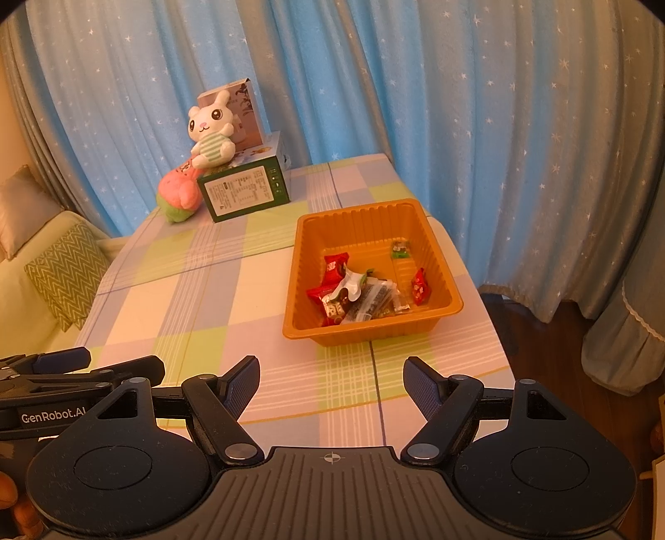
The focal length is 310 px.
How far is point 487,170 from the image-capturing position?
35.27 inches

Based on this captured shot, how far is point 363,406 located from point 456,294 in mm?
174

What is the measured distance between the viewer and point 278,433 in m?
0.34

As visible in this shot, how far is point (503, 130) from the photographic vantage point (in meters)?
0.78

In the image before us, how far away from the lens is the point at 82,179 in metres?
1.17

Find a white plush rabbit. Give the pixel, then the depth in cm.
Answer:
[210,135], 64.1 cm

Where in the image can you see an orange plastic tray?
[441,266]

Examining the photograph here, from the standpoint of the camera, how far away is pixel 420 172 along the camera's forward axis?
98.6cm

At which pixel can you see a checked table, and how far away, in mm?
(195,299), 551 mm

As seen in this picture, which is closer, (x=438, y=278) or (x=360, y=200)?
(x=438, y=278)

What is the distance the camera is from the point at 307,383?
0.39m

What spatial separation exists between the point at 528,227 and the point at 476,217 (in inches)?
9.13

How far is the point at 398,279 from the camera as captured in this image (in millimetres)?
491

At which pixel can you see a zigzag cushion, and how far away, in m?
(67,270), 1.047 m

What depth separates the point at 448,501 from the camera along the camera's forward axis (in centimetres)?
4.2

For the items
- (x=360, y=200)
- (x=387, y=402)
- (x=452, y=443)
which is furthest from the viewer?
(x=360, y=200)

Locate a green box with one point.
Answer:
[245, 193]

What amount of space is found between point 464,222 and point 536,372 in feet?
2.26

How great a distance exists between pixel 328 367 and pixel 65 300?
1.37 meters

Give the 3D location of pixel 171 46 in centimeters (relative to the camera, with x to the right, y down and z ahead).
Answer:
(-55.7, -84.0, 72.9)

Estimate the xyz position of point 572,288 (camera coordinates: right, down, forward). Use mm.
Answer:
(1118, 5, 1133)

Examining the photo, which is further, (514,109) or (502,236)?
(502,236)

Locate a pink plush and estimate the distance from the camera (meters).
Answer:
(179, 197), 0.736 meters
